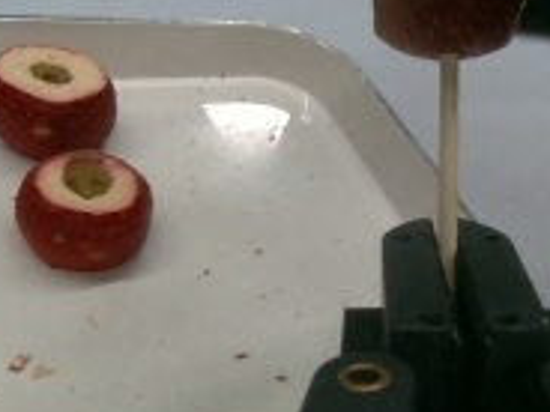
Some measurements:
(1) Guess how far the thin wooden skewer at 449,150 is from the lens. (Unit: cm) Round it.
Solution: 8 cm
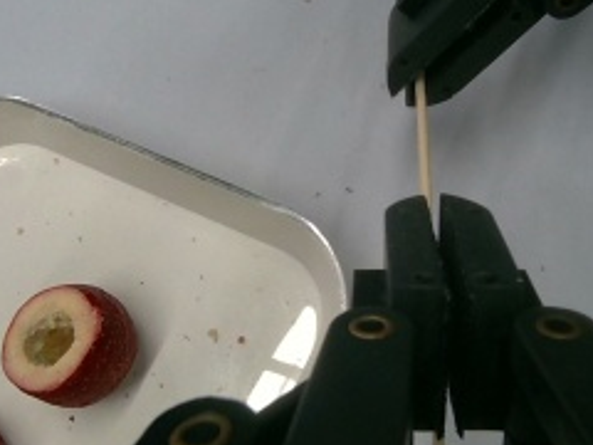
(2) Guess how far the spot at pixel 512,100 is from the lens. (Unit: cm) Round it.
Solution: 17 cm
